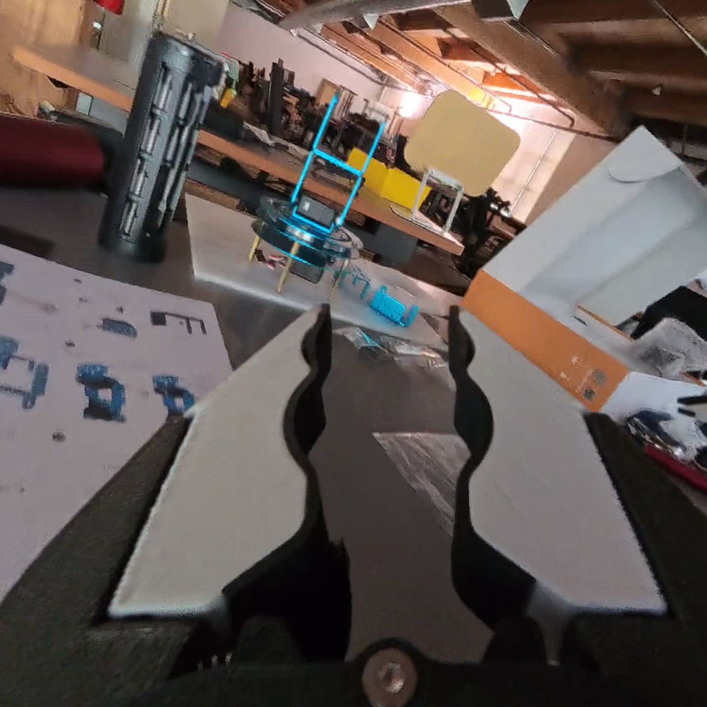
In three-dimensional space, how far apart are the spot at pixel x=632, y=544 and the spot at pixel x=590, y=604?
12 mm
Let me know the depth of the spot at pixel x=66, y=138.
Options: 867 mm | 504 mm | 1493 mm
504 mm
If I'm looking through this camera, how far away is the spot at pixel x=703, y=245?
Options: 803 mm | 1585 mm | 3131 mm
803 mm
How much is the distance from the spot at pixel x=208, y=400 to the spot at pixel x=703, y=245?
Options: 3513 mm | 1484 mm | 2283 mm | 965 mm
965 mm
